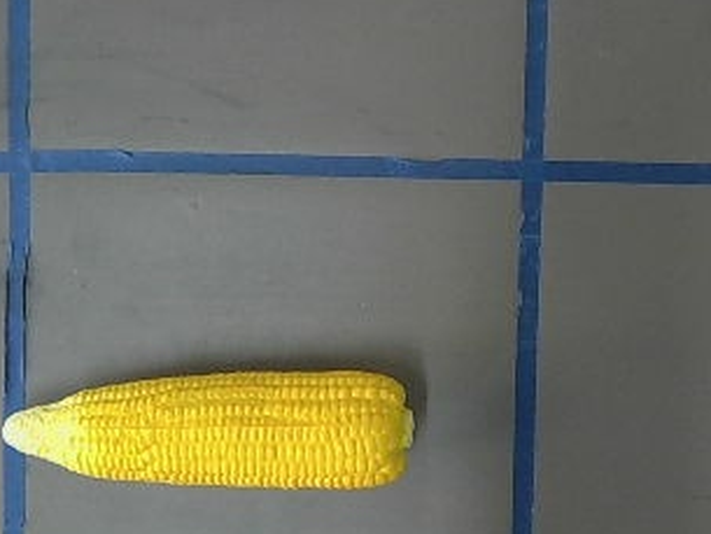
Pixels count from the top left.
### How far is it from the corn near x=210, y=430 over to point x=276, y=68?
A: 2.1 inches
B: 6.5 inches
C: 3.8 inches
D: 1.2 inches
B

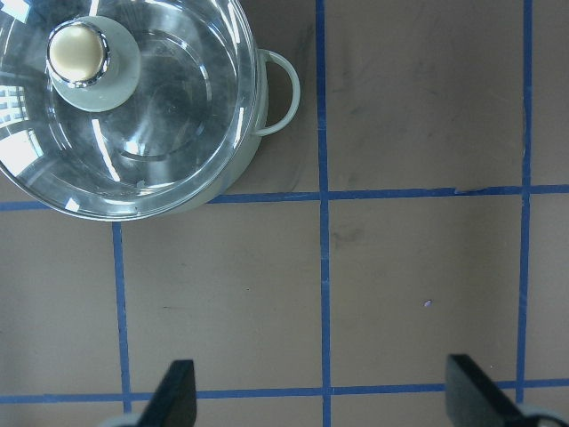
### How far is it from point x=113, y=269 over to the lid near x=168, y=133?
A: 4.7 inches
B: 8.0 inches
B

